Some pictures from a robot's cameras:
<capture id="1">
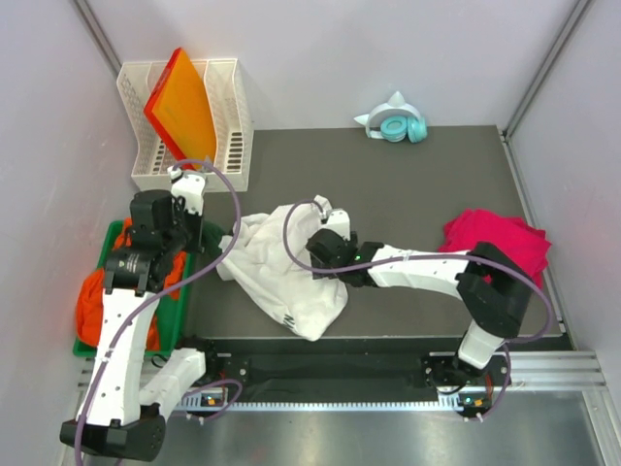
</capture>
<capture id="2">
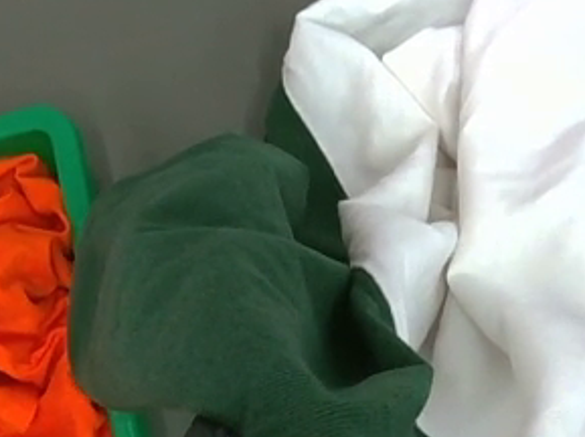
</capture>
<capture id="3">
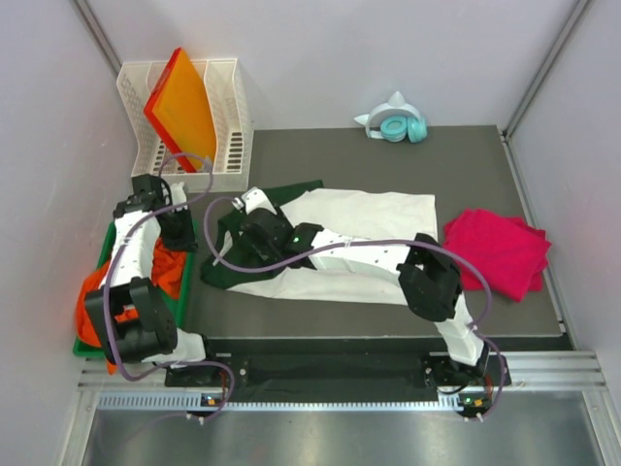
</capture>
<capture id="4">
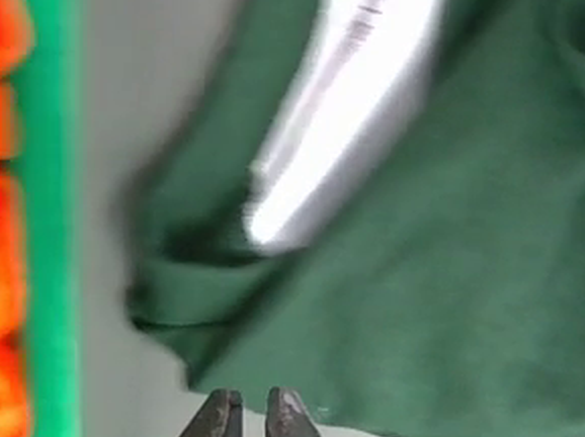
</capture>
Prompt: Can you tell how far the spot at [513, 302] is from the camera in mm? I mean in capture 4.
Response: 230

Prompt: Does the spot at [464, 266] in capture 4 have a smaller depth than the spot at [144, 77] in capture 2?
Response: Yes.

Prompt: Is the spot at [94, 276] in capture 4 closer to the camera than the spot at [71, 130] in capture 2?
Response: Yes.

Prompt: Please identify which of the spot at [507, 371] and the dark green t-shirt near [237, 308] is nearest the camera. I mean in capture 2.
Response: dark green t-shirt near [237, 308]

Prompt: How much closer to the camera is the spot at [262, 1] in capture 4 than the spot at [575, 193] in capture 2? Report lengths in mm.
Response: 90

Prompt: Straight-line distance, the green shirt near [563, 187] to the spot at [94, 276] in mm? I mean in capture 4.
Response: 137

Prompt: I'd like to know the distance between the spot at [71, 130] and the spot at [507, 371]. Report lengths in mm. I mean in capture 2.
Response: 213

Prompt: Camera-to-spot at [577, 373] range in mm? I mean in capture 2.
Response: 278

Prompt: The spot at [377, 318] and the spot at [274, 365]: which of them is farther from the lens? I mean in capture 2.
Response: spot at [377, 318]

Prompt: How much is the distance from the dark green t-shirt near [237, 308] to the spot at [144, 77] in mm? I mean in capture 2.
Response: 305

